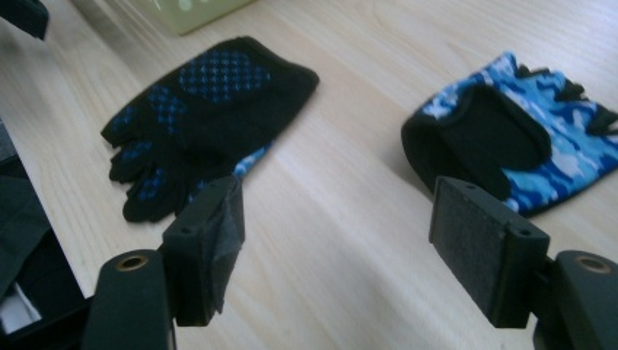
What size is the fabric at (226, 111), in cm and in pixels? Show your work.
Real size: about 12.5 cm
Edges: (113, 180), (300, 67)
Apparent size = sqrt((300 - 113)^2 + (180 - 67)^2) = 218 px
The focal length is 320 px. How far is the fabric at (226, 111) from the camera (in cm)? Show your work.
Depth = focal length * real size / apparent size = 320 * 12.5 / 218 = 18.3 cm
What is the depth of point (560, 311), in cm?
6.1
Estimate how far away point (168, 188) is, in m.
0.159
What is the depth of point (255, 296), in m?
0.141
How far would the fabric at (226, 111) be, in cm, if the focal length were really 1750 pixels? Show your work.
Depth = focal length * real size / apparent size = 1750 * 12.5 / 218 = 100.3 cm
